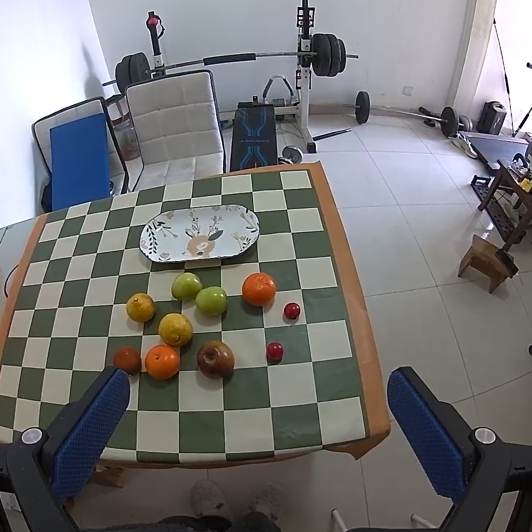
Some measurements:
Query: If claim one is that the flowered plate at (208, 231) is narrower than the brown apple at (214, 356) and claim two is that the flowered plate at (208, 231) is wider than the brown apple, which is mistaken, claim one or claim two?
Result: Claim one.
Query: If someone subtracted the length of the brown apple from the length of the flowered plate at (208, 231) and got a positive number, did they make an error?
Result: No.
